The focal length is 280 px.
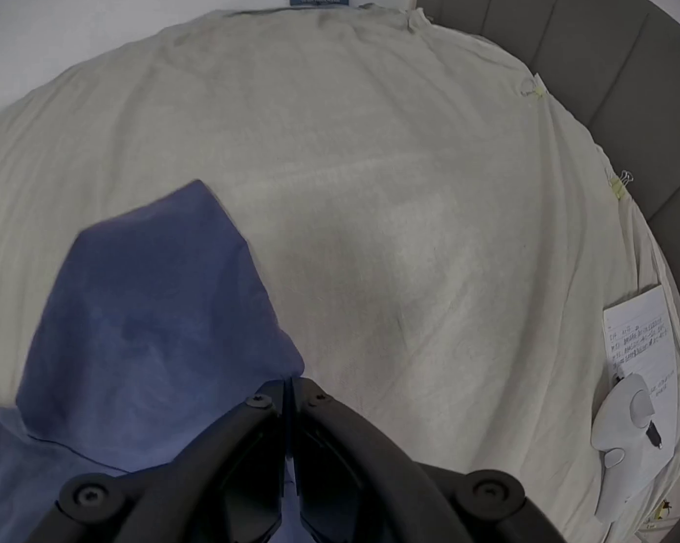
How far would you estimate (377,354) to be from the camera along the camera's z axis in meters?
0.15

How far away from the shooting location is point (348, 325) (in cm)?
15.5

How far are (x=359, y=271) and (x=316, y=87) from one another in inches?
8.66

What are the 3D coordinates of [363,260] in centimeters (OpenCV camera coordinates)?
(1.5, -0.7, 17.2)

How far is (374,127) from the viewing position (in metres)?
0.23

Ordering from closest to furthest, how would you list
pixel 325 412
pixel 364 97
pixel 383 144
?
pixel 325 412
pixel 383 144
pixel 364 97

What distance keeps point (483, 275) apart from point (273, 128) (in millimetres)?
206

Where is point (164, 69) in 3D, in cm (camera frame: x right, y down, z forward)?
(-25.3, -31.1, 28.6)

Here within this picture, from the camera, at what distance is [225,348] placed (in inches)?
5.46

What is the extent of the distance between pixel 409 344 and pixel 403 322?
1.4cm

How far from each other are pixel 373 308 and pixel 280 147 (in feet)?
0.48

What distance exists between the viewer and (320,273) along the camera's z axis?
0.17 m

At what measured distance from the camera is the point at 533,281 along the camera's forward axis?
0.586ft

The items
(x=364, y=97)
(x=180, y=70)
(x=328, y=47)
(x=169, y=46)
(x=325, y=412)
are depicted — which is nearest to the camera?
(x=325, y=412)

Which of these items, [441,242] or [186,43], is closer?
[441,242]

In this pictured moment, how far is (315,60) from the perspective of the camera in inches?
11.58

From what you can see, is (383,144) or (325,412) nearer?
(325,412)

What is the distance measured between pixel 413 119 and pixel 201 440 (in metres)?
0.29

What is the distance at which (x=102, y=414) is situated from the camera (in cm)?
11.3

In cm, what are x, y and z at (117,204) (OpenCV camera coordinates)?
(-17.7, -5.4, 17.0)

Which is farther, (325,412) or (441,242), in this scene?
(441,242)

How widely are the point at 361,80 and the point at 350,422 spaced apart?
0.33 m

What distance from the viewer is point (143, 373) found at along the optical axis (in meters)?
0.13
